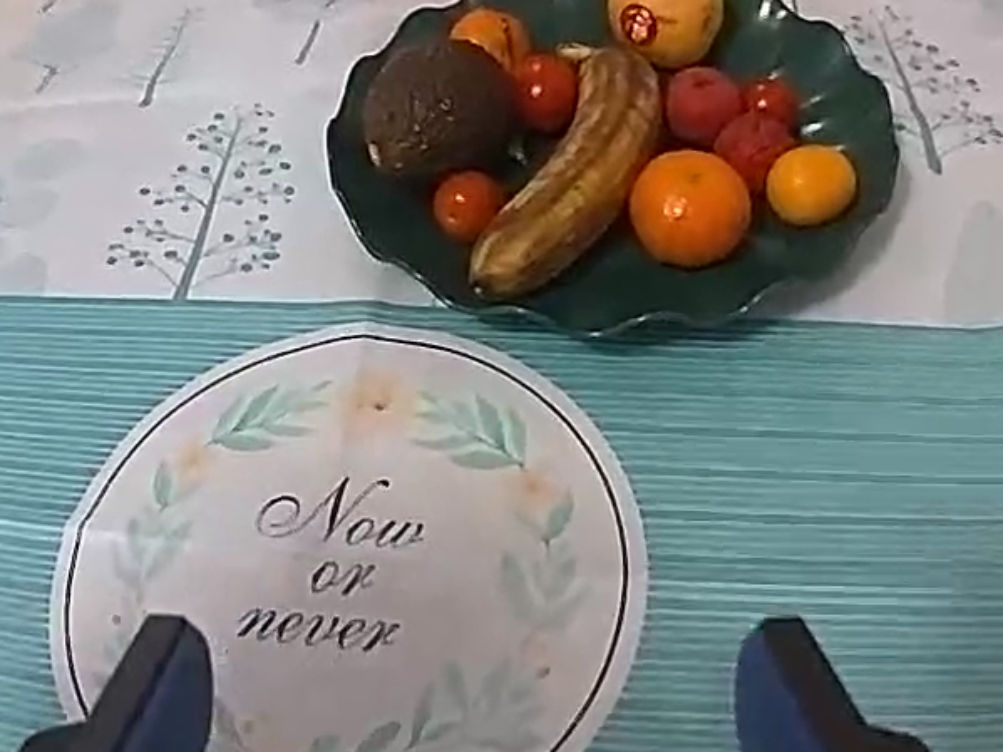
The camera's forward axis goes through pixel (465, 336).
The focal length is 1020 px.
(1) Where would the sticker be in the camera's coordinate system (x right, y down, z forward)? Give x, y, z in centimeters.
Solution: (7.4, -15.4, 44.2)
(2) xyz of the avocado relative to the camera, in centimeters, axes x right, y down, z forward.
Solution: (-1.4, -10.1, 39.1)
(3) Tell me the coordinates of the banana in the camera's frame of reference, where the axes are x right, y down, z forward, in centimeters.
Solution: (3.8, -6.3, 37.1)
